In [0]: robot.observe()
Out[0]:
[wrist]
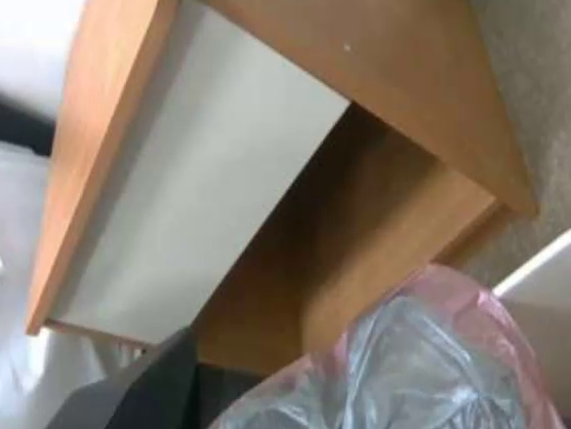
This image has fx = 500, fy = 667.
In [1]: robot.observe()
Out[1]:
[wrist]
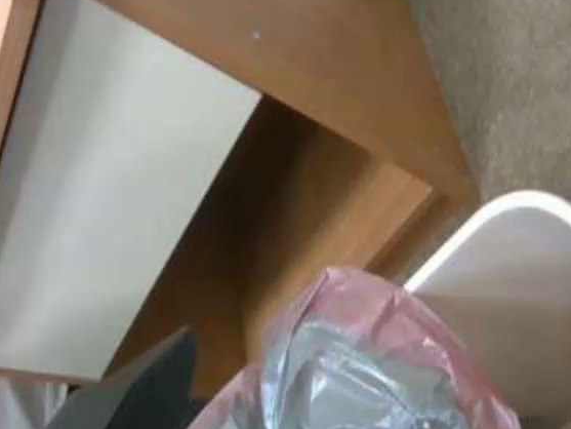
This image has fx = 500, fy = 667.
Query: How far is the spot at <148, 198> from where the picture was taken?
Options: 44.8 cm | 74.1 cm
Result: 44.8 cm
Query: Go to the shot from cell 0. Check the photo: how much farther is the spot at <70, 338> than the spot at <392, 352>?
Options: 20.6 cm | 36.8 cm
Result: 36.8 cm
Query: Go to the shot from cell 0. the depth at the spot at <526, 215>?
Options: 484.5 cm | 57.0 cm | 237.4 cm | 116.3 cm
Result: 57.0 cm
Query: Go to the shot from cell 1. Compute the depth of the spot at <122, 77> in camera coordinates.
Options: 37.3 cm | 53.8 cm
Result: 37.3 cm
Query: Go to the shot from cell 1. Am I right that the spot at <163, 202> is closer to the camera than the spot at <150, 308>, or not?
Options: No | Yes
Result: Yes
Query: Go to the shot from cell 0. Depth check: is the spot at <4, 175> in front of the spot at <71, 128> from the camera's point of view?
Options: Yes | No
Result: No
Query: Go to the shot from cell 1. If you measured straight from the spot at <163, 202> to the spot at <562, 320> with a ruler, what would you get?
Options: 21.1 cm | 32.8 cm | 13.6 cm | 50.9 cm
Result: 32.8 cm
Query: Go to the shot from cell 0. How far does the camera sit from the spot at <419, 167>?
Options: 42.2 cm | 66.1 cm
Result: 66.1 cm
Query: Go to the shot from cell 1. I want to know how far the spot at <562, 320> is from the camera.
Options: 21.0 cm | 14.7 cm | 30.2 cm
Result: 30.2 cm
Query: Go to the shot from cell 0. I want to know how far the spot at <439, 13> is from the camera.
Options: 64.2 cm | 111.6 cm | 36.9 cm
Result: 64.2 cm
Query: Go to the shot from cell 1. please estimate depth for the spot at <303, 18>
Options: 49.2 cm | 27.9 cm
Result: 49.2 cm
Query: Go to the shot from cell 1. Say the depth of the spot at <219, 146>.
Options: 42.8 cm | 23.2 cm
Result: 42.8 cm
